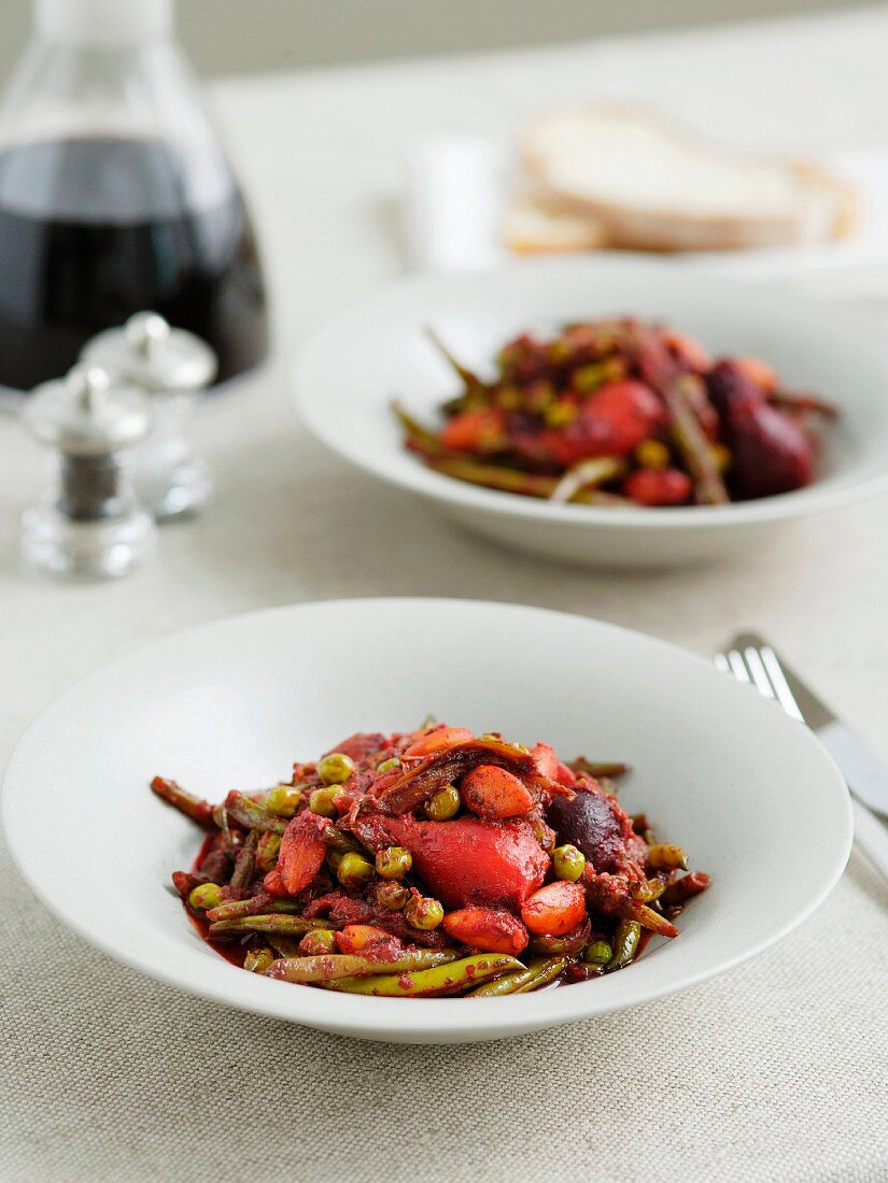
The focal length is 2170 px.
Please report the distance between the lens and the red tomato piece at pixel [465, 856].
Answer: 55.5 centimeters
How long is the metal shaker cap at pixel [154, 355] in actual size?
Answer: 4.7 centimeters
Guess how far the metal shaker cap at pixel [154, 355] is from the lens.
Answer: 79.1 centimeters
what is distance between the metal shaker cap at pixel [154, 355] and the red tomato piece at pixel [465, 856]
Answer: 30.3 centimeters
